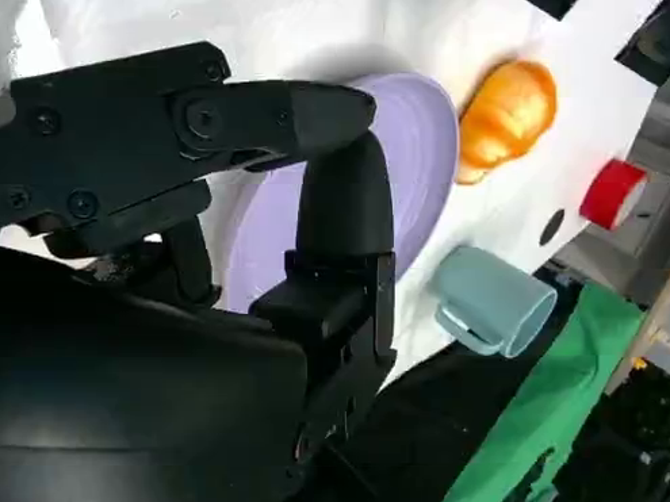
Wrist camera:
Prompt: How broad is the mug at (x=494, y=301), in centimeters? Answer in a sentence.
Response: In reality, the mug at (x=494, y=301) is 11.4 centimeters wide.

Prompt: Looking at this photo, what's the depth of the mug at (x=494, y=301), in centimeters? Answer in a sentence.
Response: The range from the camera to the mug at (x=494, y=301) is 47.7 centimeters.

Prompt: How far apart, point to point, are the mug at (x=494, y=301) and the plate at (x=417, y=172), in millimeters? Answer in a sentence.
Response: Going straight from the mug at (x=494, y=301) to the plate at (x=417, y=172) covers 169 millimeters.

